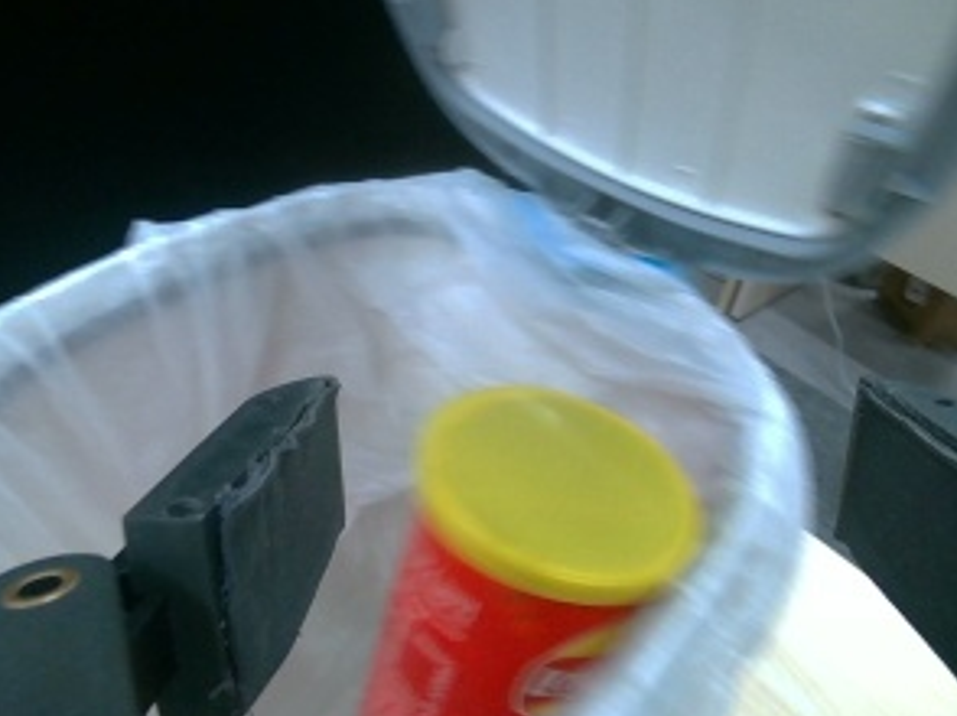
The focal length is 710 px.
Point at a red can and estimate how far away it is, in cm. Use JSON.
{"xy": [554, 538], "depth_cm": 15.9}
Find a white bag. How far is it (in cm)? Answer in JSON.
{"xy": [415, 288], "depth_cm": 28.2}
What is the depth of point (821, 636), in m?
0.419
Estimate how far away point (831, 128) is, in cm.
19.0
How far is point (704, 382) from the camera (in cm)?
21.6
